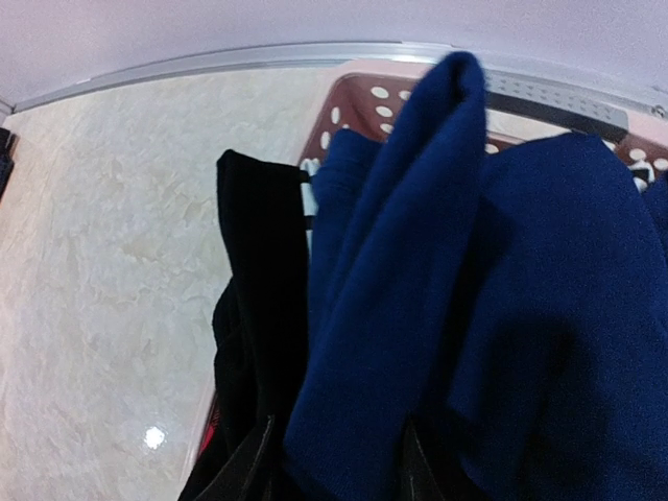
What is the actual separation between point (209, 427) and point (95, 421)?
221 mm

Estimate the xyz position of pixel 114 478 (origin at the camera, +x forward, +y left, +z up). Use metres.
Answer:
(0.231, 0.200, -0.207)

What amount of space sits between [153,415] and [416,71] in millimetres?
293

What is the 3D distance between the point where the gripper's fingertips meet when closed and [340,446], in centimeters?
2.1

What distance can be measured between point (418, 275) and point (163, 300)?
0.767ft

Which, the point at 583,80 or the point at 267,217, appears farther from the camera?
the point at 583,80

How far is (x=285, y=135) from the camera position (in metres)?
0.260

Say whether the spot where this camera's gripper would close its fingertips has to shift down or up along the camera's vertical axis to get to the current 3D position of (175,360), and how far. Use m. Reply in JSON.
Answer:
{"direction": "down", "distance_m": 0.031}

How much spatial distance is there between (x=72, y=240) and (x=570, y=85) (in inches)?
19.37

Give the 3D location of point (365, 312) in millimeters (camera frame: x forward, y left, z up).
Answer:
(80, -7, -14)

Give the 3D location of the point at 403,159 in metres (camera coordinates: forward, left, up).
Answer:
(0.085, -0.017, 0.022)

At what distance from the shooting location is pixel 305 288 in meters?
0.116

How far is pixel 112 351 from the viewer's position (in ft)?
0.857

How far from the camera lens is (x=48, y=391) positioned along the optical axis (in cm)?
27.8

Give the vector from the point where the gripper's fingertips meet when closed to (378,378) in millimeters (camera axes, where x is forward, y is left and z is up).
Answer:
(-15, -9, 23)

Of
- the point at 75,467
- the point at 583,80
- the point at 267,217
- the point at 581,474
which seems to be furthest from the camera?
the point at 75,467

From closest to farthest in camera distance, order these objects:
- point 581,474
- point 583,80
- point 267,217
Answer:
point 581,474, point 267,217, point 583,80

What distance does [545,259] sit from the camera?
9.7 cm

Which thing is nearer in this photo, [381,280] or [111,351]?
[381,280]

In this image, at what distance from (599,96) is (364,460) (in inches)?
11.66

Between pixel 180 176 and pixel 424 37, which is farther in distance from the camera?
pixel 180 176

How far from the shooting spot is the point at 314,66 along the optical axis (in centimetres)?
27.4

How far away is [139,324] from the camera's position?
25.8 cm

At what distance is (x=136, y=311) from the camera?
0.262 metres

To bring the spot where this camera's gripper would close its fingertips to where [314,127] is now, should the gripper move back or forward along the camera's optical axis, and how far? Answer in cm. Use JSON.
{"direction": "forward", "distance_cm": 6.0}

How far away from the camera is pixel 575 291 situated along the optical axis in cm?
9.3

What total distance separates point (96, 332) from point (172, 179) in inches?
6.27
